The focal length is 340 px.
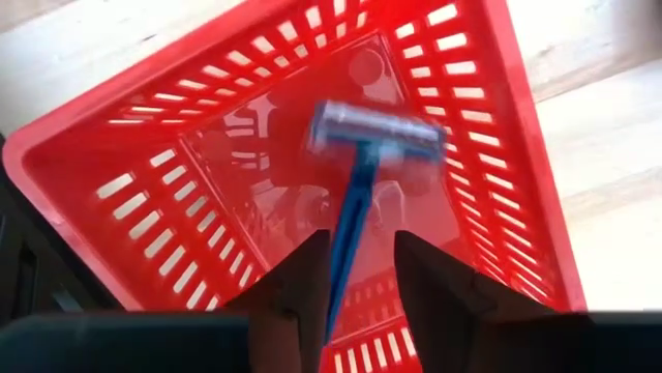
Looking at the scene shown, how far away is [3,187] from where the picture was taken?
0.406 feet

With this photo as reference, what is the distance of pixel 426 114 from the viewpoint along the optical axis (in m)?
0.12

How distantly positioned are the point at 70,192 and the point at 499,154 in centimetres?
11.7

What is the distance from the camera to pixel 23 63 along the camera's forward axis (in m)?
0.12

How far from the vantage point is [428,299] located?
78mm

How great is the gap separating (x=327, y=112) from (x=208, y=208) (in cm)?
6.4

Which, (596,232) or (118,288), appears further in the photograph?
(596,232)

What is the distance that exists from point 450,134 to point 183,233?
10.4 centimetres

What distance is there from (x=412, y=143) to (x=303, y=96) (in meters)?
0.04

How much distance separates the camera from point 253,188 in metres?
0.14

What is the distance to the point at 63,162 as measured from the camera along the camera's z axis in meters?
0.09

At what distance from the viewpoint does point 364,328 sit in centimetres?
17.1

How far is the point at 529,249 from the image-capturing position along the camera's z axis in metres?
0.10

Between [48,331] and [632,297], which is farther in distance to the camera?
[632,297]

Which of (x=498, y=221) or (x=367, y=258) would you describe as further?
(x=367, y=258)

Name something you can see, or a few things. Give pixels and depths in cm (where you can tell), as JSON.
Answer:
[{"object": "blue razor", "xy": [354, 187]}, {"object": "red basket", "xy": [125, 187], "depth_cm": 10.7}]

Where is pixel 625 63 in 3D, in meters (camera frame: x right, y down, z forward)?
(0.115, -0.050, 0.131)

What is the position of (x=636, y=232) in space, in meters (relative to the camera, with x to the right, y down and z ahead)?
(0.148, 0.021, 0.161)
